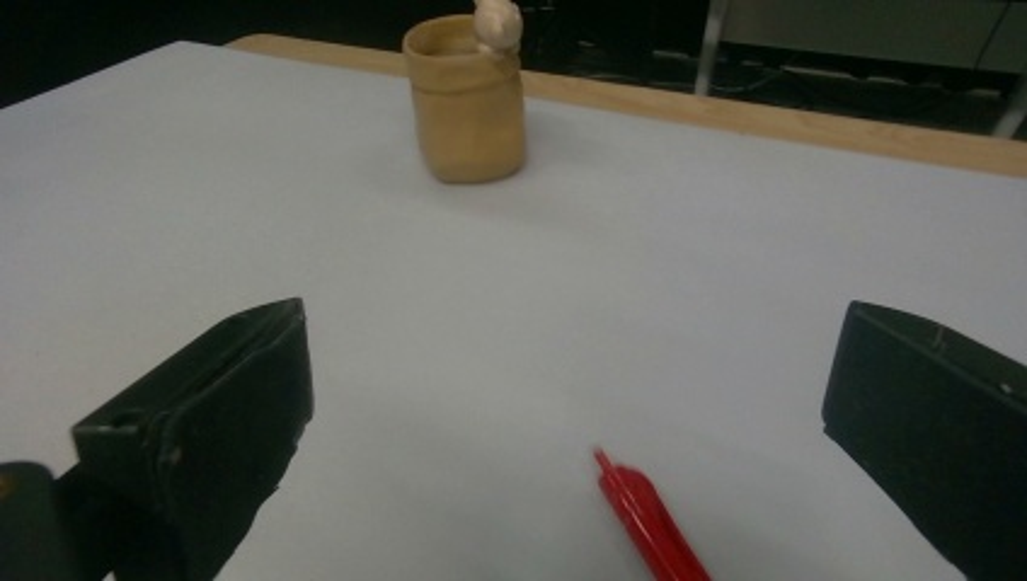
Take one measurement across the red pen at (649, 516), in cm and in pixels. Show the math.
Physical size ~ 1.5 cm
Opposite edges: (625, 531), (664, 507)
Size in the image = sqrt((664 - 625)**2 + (531 - 507)**2) = 46 px
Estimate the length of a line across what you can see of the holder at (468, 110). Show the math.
Physical size ~ 6.5 cm
Opposite edges: (415, 108), (522, 90)
Size in the image = sqrt((522 - 415)**2 + (108 - 90)**2) = 109 px
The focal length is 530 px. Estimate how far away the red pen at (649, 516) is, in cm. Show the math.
Distance = focal length * physical size / size in the image = 530 * 1.5 / 46 = 17.3 cm
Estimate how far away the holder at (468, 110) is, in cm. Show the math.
Distance = focal length * physical size / size in the image = 530 * 6.5 / 109 = 31.6 cm
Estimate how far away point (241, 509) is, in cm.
6.7
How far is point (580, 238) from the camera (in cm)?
29.2
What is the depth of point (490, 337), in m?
0.24
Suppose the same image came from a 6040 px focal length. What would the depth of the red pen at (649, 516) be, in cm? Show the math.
Distance = focal length * physical size / size in the image = 6040 * 1.5 / 46 = 197.0 cm
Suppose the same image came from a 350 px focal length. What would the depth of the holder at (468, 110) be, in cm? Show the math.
Distance = focal length * physical size / size in the image = 350 * 6.5 / 109 = 20.9 cm
